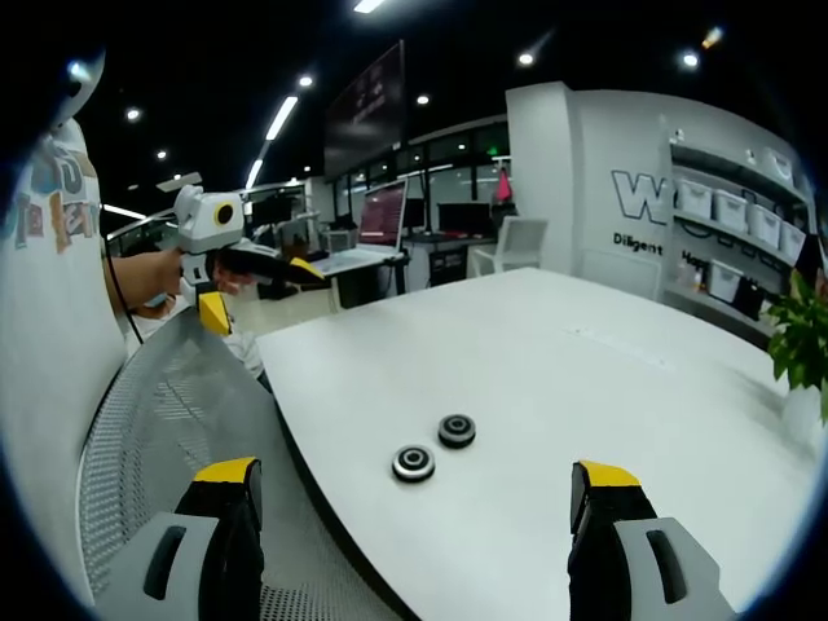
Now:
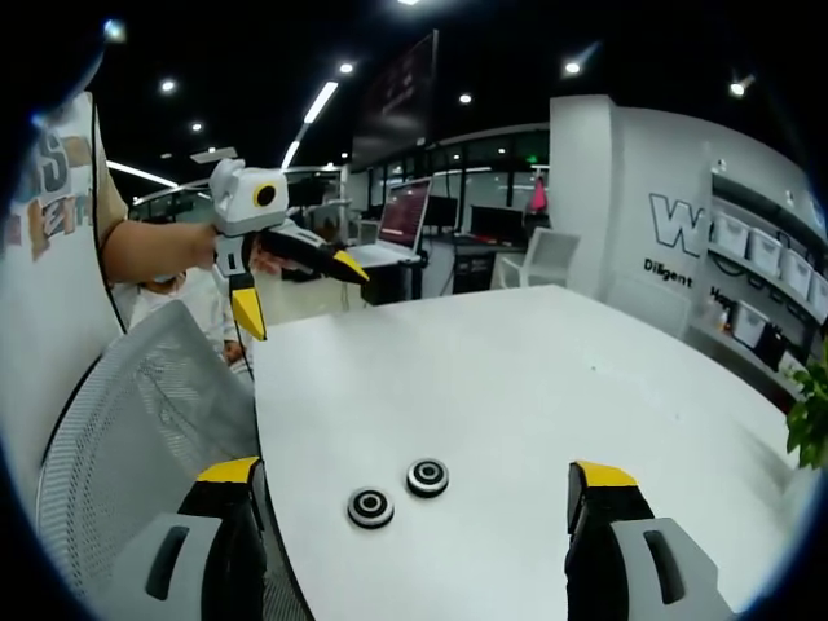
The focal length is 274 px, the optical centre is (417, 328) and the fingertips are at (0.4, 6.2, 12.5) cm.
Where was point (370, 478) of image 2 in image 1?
[404, 440]
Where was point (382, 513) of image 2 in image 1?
[425, 466]
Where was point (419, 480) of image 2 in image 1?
[451, 432]
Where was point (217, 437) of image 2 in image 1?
[241, 434]
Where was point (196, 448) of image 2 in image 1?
[221, 445]
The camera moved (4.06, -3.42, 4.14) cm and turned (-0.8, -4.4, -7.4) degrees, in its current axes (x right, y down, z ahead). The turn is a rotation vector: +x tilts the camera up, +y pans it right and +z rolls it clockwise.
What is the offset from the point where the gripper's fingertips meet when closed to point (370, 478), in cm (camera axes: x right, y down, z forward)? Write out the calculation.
Match in image 1: (404, 440)
Lens distortion: too large to triangulate
Estimated depth ≈ 25.6 cm
Right of the camera ≈ -4.9 cm
Down from the camera ≈ 15.8 cm
From the fingertips = (right, down, depth) - fingertips = (-4.9, 15.8, 25.6) - (0.4, 6.2, 12.5) = (-5.3, 9.6, 13.1) cm
Would closing now pinch that exact spot? no
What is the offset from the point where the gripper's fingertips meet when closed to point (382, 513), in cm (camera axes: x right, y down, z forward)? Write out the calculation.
Match in image 1: (425, 466)
Lens distortion: too large to triangulate
Estimated depth ≈ 20.2 cm
Right of the camera ≈ -3.1 cm
Down from the camera ≈ 16.4 cm
From the fingertips = (right, down, depth) - fingertips = (-3.1, 16.4, 20.2) - (0.4, 6.2, 12.5) = (-3.5, 10.2, 7.7) cm
Would closing now pinch that exact spot? no
